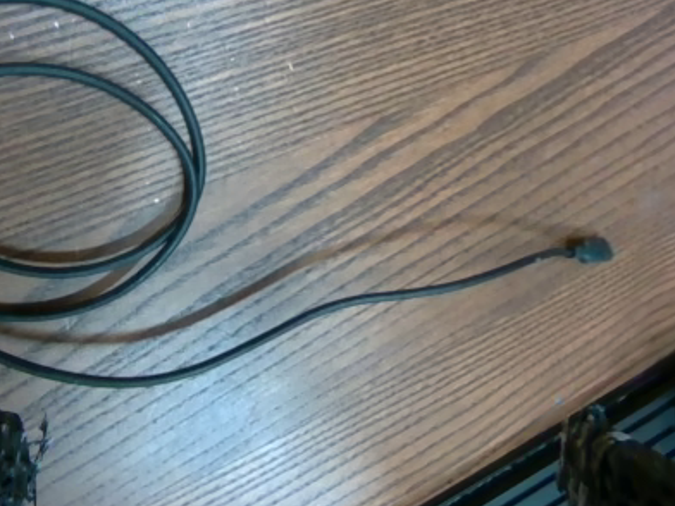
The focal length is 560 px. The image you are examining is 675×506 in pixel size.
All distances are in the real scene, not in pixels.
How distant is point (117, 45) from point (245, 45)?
0.043 meters

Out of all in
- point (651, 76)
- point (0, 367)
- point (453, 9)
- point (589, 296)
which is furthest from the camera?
point (589, 296)

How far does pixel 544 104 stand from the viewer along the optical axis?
0.840 ft

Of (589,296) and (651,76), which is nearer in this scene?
(651,76)

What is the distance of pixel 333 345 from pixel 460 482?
0.412ft

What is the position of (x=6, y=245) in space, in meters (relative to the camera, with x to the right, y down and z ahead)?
(-0.112, -0.003, 0.181)

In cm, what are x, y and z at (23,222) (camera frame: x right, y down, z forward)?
(-10.6, -1.0, 18.1)

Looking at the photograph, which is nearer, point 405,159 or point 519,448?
point 405,159

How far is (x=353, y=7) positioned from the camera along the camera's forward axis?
8.11 inches

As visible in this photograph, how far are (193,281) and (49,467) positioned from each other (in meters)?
0.092

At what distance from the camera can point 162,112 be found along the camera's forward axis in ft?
0.621

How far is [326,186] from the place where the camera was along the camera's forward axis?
22.4 centimetres

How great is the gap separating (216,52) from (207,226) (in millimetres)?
62

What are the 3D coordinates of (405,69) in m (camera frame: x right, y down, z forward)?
(0.027, -0.073, 0.223)

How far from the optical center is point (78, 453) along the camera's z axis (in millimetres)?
215

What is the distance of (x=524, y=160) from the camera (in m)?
0.261

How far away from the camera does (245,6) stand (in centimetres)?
19.0

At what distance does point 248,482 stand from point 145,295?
0.105m

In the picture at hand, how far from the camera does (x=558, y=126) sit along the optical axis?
263 mm

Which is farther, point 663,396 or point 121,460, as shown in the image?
point 663,396

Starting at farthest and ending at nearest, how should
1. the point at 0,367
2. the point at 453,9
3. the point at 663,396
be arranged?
the point at 663,396
the point at 453,9
the point at 0,367

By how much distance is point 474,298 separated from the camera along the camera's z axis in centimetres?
27.5

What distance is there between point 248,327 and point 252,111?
0.087 meters
